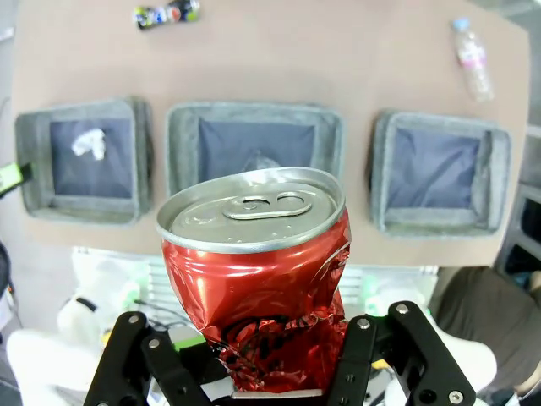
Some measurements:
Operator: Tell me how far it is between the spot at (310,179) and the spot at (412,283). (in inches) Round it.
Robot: 31 inches
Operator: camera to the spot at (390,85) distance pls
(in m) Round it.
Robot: 0.52 meters
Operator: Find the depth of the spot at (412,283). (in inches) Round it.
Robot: 31 inches
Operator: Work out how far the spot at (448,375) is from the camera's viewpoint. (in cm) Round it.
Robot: 8 centimeters
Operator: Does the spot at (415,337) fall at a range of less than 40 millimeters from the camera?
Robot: No
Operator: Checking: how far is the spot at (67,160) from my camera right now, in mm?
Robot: 547 millimeters
